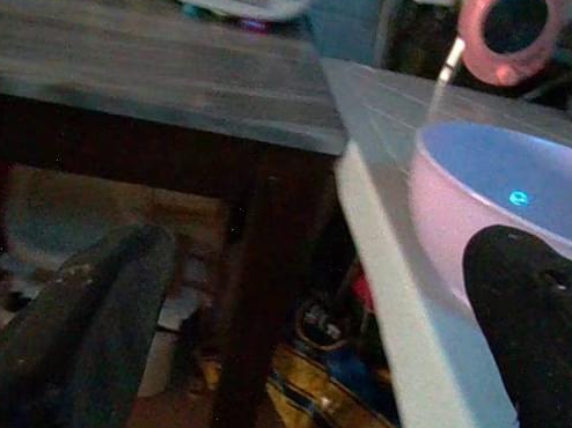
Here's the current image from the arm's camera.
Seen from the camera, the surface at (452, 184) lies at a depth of 178 millimetres.
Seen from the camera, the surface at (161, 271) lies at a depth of 96 millimetres.
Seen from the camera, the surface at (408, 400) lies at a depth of 203 millimetres.
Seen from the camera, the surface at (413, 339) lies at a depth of 212 millimetres.
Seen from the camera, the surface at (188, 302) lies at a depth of 829 millimetres.
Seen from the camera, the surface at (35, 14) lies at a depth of 527 millimetres.
